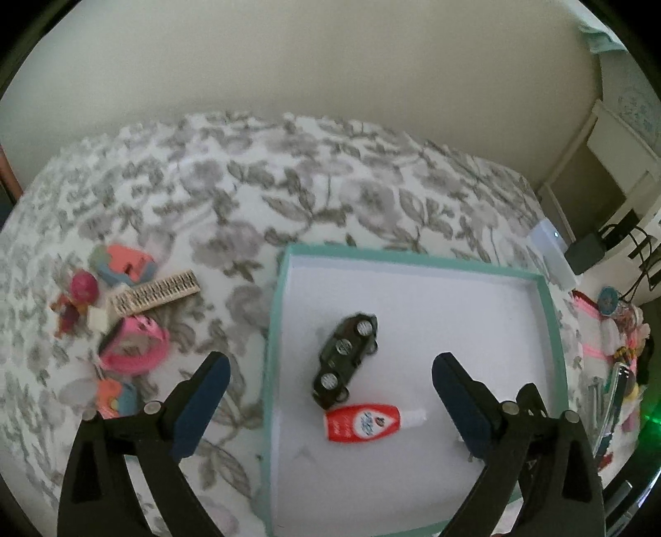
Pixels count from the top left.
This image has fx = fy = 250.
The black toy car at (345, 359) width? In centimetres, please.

2.8 cm.

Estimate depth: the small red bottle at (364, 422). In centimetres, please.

15.1 cm.

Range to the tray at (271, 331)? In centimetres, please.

16.7 cm.

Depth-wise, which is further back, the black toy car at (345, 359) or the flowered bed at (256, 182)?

The flowered bed.

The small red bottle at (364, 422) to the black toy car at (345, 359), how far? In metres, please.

0.046 m.

